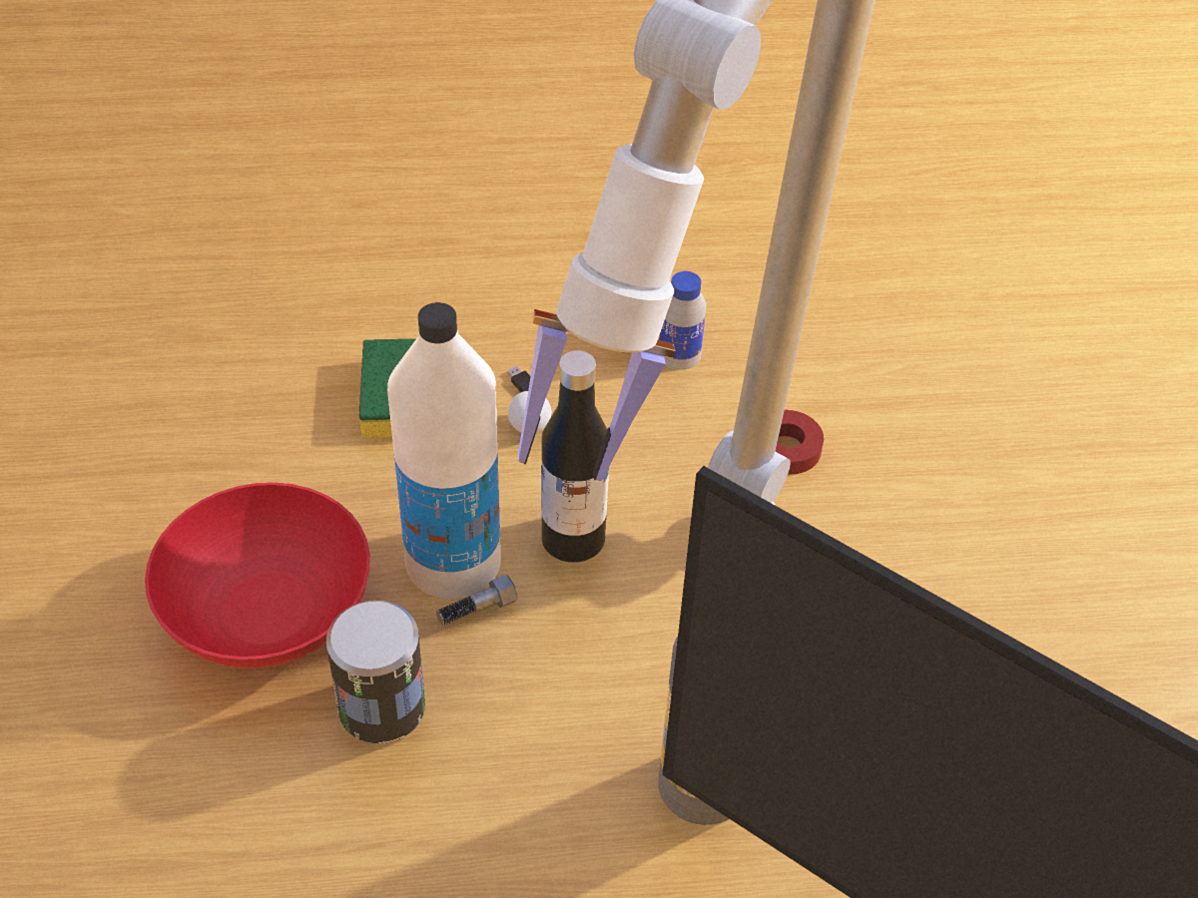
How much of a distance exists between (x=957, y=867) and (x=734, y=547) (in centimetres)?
26.4

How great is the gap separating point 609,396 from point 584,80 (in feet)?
1.77

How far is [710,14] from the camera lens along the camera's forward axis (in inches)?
36.54

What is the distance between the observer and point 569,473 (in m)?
1.38

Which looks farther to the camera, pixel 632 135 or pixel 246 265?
pixel 632 135

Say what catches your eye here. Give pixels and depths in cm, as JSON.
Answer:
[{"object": "bolt", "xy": [480, 600], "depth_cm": 142.1}]

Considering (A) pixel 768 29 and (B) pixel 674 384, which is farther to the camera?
(A) pixel 768 29

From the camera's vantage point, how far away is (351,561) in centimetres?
142.8

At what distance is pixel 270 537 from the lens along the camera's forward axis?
1.46m

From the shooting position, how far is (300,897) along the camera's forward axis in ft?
4.10

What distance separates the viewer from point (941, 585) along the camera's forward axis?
147.1cm

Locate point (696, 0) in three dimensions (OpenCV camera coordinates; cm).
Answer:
(5.7, -26.5, 94.1)

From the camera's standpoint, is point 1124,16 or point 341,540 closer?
point 341,540

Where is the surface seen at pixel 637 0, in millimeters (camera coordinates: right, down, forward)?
(51, -590, 2099)

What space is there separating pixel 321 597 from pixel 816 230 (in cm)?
55.3

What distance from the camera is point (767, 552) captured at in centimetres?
93.8

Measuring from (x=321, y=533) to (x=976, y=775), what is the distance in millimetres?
705

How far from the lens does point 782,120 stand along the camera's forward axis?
6.347 ft
